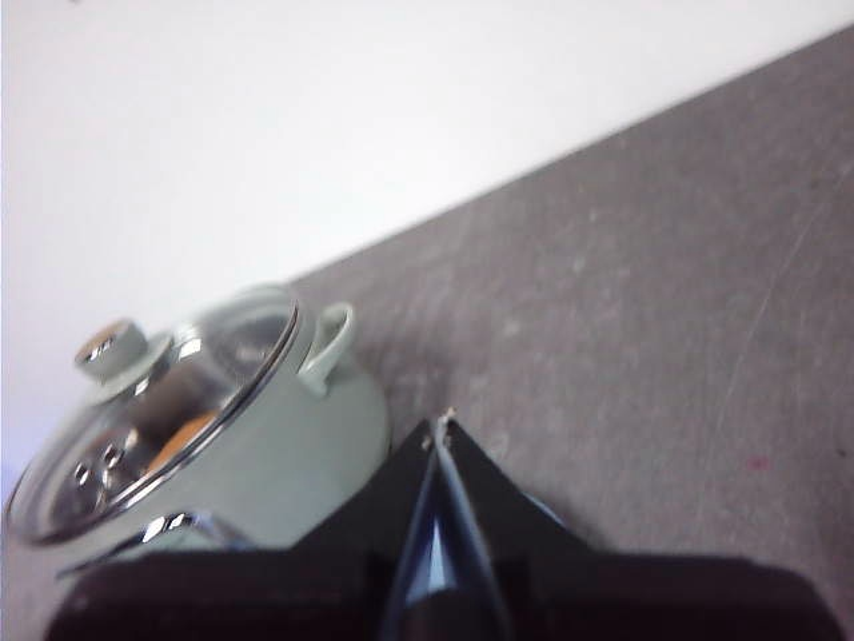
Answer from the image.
> Next target the steamer at (228, 442): what gripper-frame move gets the fingertips there? Measure in millimeters. No need to be exact. Positive means right and down and forward.
(-118, 118, 180)
